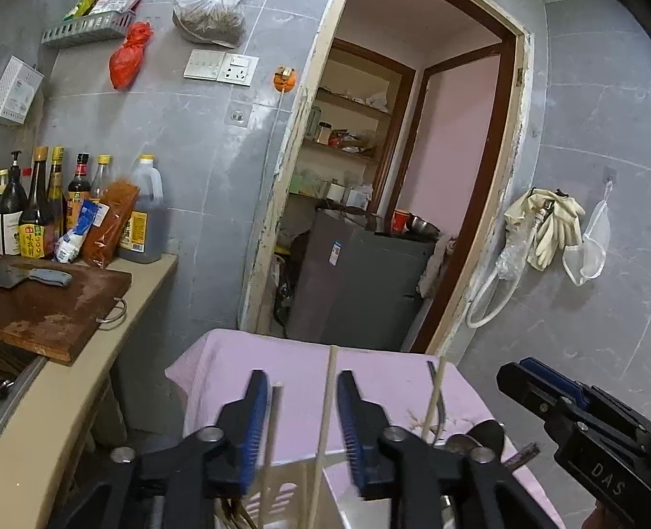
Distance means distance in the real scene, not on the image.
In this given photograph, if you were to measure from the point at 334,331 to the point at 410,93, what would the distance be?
5.817ft

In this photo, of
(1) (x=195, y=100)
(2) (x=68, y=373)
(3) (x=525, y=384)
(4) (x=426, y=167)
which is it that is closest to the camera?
(3) (x=525, y=384)

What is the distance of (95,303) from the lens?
1.140 ft

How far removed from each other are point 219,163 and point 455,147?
1.277 metres

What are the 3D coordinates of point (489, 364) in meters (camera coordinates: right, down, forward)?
(0.613, 0.341, 0.911)

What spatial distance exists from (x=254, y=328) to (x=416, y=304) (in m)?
0.879

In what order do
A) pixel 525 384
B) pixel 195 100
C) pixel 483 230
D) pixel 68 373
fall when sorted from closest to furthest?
1. pixel 525 384
2. pixel 68 373
3. pixel 195 100
4. pixel 483 230

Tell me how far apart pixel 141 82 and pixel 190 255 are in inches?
19.49

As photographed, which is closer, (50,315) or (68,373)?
(68,373)

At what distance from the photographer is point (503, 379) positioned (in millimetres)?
142

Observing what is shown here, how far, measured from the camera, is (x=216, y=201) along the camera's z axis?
2.251ft

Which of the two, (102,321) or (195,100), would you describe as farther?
(195,100)

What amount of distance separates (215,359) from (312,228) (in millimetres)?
1293

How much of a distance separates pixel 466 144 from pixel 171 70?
1338 mm

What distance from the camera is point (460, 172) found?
133.4 centimetres

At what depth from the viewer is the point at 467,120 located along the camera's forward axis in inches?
51.17

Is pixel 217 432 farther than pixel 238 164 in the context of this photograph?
No

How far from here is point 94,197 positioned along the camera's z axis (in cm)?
54.7

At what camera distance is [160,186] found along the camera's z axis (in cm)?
57.7

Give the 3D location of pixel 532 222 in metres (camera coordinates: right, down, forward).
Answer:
(0.658, -0.156, 0.760)

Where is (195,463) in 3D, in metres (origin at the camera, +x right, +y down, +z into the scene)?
(-0.034, 0.052, 0.059)

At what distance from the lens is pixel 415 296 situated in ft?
4.569

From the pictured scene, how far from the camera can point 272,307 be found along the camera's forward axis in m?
1.825
